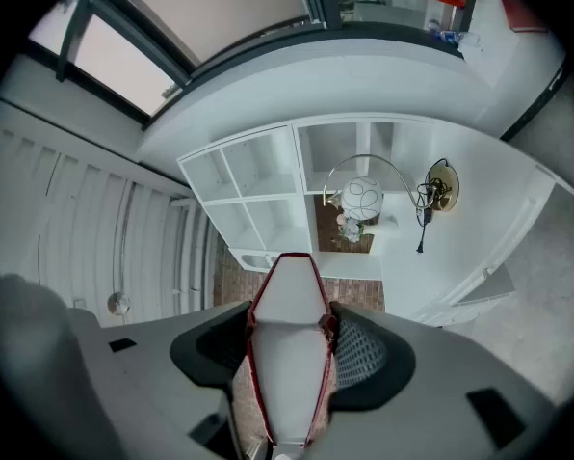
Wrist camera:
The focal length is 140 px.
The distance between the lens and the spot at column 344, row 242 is 1.30 m.
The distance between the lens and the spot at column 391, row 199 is 0.74 m.
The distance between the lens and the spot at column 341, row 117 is 0.41 m.
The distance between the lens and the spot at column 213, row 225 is 1.74 m.
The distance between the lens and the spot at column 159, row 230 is 1.40 m.
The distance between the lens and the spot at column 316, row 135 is 0.69 m.
